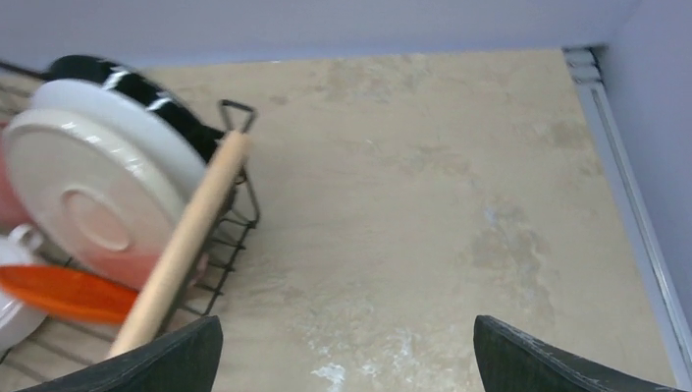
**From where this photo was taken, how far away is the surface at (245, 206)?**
Approx. 19.8 in

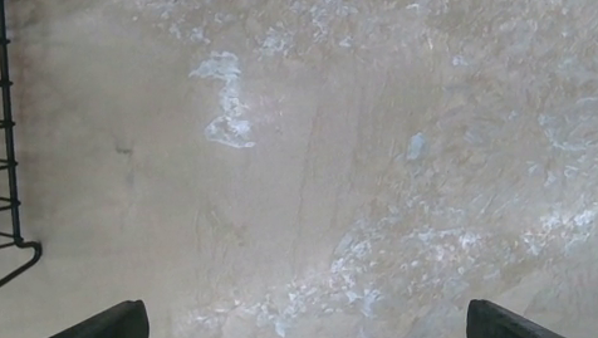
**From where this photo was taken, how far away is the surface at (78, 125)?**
Approx. 14.4 in

